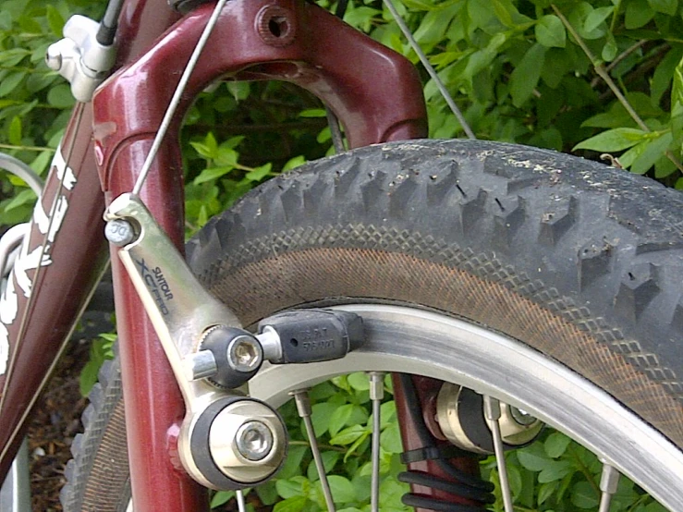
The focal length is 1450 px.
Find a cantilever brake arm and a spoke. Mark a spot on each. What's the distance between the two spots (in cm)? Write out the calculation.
Cantilever brake arm: at (165, 288), depth: about 37.2 cm
Spoke: at (313, 443), depth: about 43.9 cm
Gap in the image plane: about 6.1 cm
Depth gap = 43.9 - 37.2 = 6.7 cm
Total distance = sqrt(gap in the image plane^2 + depth gap^2) = sqrt(6.1^2 + 6.7^2) = 9.1 cm
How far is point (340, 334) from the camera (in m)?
0.378
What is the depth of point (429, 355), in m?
0.370
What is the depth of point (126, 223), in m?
0.375
